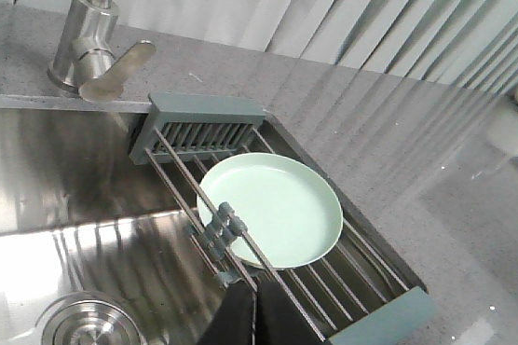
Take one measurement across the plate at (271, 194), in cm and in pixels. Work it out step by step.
Real size ≈ 17.2 cm
Edges: (235, 156), (326, 252)
Size in the image = sqrt((326 - 235)^2 + (252 - 156)^2) = 132 px
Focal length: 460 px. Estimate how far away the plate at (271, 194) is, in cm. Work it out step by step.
Distance = focal length * real size / size in the image = 460 * 17.2 / 132 = 59.9 cm
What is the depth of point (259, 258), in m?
0.466
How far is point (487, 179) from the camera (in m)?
0.970
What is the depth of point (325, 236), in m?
0.572
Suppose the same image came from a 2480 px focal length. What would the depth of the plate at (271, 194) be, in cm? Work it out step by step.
Distance = focal length * real size / size in the image = 2480 * 17.2 / 132 = 323.2 cm
